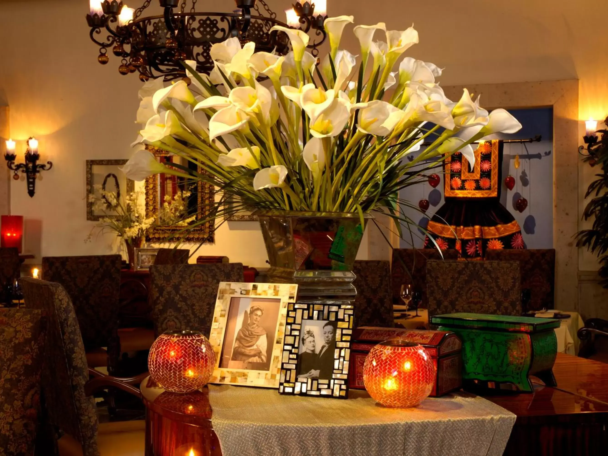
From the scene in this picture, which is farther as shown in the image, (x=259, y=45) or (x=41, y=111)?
(x=41, y=111)

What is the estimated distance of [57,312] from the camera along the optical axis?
2506 mm

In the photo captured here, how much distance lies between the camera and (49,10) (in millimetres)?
7662

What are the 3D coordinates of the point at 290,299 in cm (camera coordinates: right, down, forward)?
(-3, 15, 149)

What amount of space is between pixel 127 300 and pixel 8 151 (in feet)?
9.02

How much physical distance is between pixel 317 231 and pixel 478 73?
5.80 meters

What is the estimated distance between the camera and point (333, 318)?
56.6 inches

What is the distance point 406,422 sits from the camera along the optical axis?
1254 mm

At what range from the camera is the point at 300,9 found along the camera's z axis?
3741mm

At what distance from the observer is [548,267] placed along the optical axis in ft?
20.4

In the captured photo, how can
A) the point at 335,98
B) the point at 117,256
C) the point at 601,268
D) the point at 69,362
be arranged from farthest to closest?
the point at 601,268 > the point at 117,256 > the point at 69,362 > the point at 335,98

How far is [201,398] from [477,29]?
20.3ft

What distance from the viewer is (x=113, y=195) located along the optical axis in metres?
7.05

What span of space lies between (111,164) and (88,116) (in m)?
0.60

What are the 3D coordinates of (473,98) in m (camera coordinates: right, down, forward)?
(1.62, -1.24, 6.74)

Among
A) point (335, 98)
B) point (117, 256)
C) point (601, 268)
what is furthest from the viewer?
point (601, 268)

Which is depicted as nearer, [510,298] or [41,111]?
[510,298]

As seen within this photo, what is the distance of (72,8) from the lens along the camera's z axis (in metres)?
7.62

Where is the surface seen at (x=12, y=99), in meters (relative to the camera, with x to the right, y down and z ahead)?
(-3.19, -1.41, 7.78)

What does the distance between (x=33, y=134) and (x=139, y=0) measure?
1.84 metres

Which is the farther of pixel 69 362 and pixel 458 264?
pixel 458 264

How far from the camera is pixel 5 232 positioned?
726cm

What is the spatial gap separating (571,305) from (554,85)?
209cm
